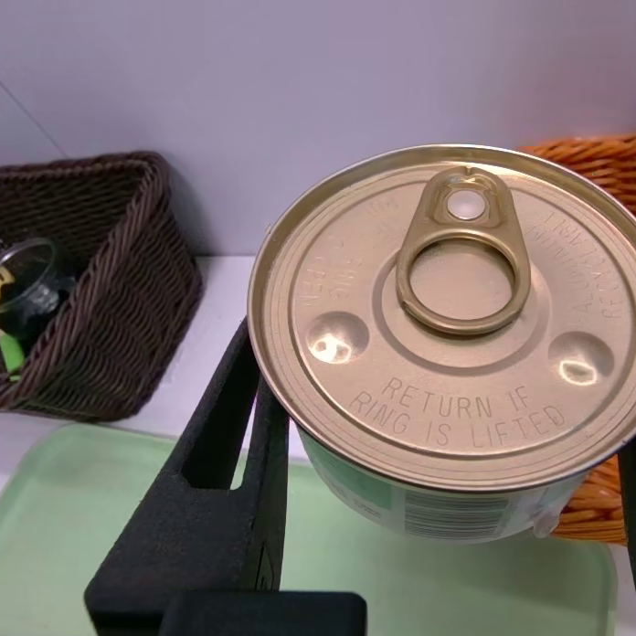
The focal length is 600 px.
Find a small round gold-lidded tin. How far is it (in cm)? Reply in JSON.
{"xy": [466, 382], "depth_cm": 9.2}
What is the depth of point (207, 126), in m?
0.373
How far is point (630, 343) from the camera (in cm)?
9.6
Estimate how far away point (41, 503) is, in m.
0.387
